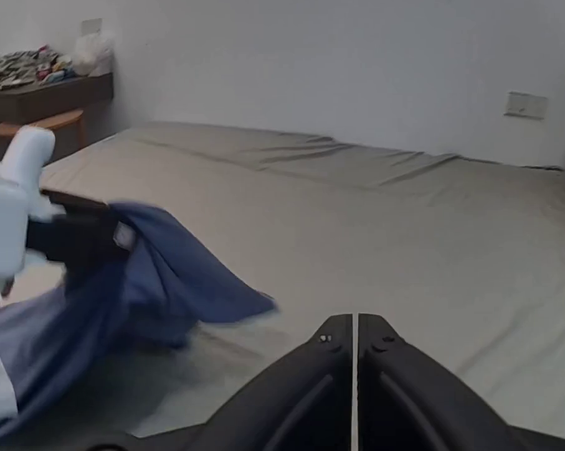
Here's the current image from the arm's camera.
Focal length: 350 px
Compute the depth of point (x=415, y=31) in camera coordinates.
Approximately 1135 millimetres.
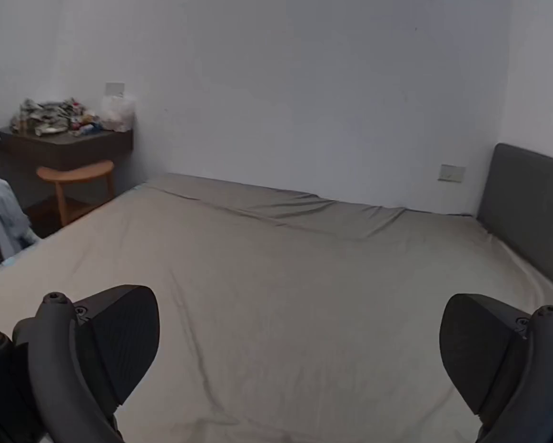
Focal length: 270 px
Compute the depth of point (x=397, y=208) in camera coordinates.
Approximately 1467 millimetres.
